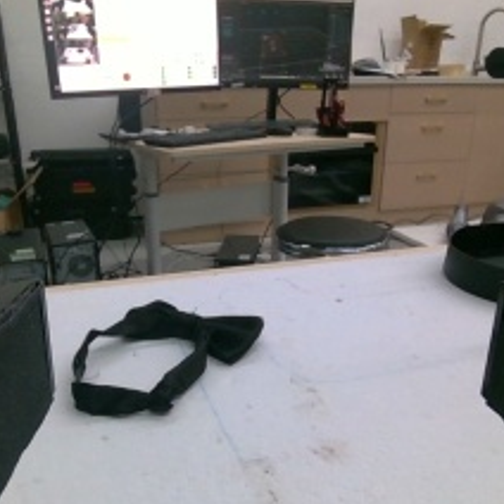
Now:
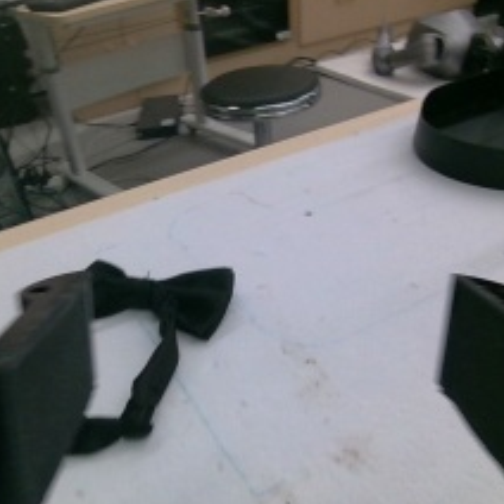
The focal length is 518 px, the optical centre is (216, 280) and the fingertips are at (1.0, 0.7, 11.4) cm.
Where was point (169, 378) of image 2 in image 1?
[194, 380]
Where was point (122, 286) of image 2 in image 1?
[174, 317]
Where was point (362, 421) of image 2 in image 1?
[343, 433]
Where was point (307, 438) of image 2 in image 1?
[294, 435]
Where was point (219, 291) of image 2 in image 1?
[249, 331]
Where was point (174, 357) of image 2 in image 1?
[201, 367]
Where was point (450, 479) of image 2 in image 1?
[406, 479]
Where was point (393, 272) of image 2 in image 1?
[399, 345]
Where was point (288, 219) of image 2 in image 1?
[321, 301]
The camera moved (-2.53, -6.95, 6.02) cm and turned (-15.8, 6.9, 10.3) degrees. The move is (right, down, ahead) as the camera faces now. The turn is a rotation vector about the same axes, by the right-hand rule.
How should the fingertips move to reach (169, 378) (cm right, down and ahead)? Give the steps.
In image 1: (194, 380)
Lens distortion: small
With the camera's turn undone = (194, 380) rotated by (15.8, -6.9, -10.3) degrees = (137, 245)
Disparity in y = 245 - 378 = -133 px
Pixels from centre = 245 - 280 = -35 px
Depth = (focal length * move down - pixels from centre * move ahead) / disparity = (518 * (-6.95) - (-35) * 6.02) / (-133) = (-3600.1 - (-210.7)) / (-133) = -3389.4 / (-133) = 25.5 cm
Right of the camera = (x - centre x) * depth / focal length = (169 - 216) * 25.5 / 518 = -2.3 cm
Down from the camera = (y - centre y) * depth / focal length = (378 - 280) * 25.5 / 518 = 4.8 cm
Offset = (right, down, depth) - fingertips = (-2.3, 4.8, 25.5) - (1.0, 0.7, 11.4) = (-3.3, 4.1, 14.1) cm
Between the fingers? no
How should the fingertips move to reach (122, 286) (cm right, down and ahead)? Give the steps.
In image 1: (174, 317)
Lens distortion: small
With the camera's turn undone = (174, 317) rotated by (15.8, -6.9, -10.3) degrees = (103, 186)
Disparity in y = 186 - 286 = -100 px
Pixels from centre = 186 - 280 = -94 px
Depth = (focal length * move down - pixels from centre * move ahead) / disparity = (518 * (-6.95) - (-94) * 6.02) / (-100) = (-3600.1 - (-565.88)) / (-100) = -3034.22 / (-100) = 30.3 cm
Right of the camera = (x - centre x) * depth / focal length = (122 - 216) * 30.3 / 518 = -5.5 cm
Down from the camera = (y - centre y) * depth / focal length = (286 - 280) * 30.3 / 518 = 0.4 cm
Offset = (right, down, depth) - fingertips = (-5.5, 0.4, 30.3) - (1.0, 0.7, 11.4) = (-6.5, -0.3, 18.9) cm
Between the fingers? no
